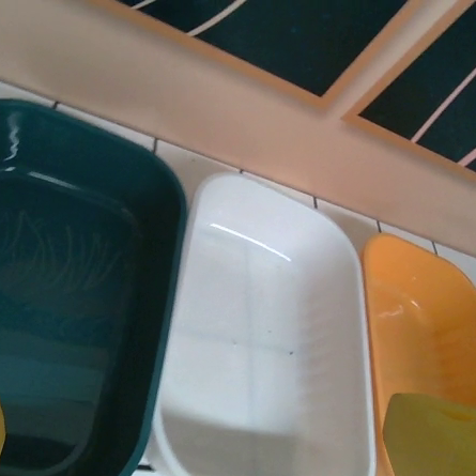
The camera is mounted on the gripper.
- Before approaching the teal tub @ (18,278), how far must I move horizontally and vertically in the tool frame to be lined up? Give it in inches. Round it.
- The gripper should go 5 inches left and 3 inches down.
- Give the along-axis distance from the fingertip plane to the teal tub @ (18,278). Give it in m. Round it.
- 0.19 meters along the approach axis.
